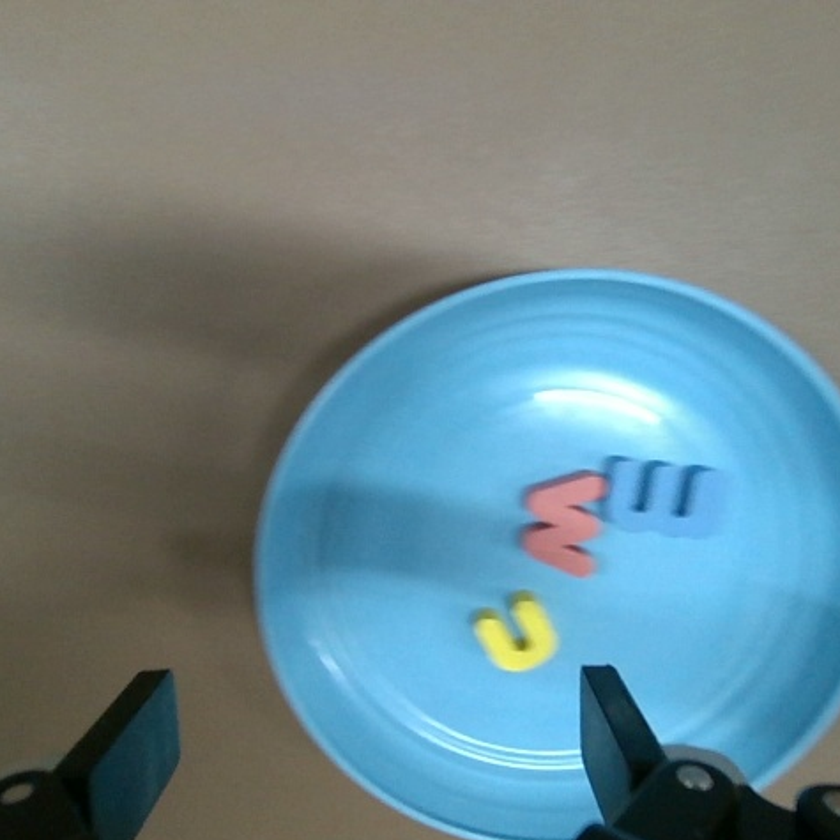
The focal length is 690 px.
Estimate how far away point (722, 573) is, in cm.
23.7
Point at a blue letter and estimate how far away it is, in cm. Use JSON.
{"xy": [660, 497], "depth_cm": 22.9}
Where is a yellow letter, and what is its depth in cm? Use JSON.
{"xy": [517, 633], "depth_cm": 24.2}
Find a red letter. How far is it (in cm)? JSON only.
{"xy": [565, 520], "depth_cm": 23.1}
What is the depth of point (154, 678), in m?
0.141
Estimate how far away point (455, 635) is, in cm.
24.1
